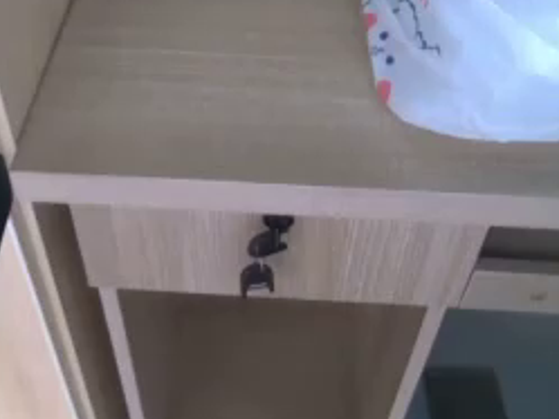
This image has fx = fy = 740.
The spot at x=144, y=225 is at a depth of 0.51 metres.
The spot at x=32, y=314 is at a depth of 0.57 metres.
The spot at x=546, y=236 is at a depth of 0.55 metres.
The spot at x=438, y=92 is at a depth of 0.48 metres.
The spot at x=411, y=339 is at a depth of 0.67 metres.
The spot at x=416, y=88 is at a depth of 0.49 metres.
